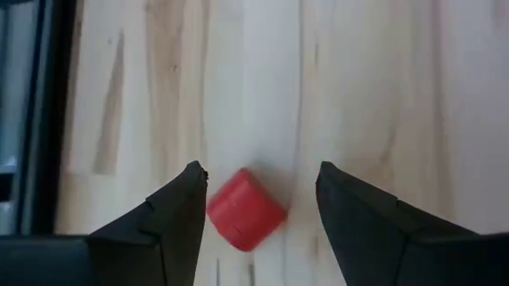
The small red cube block at pixel (245, 208) has a width of 3.2 centimeters.
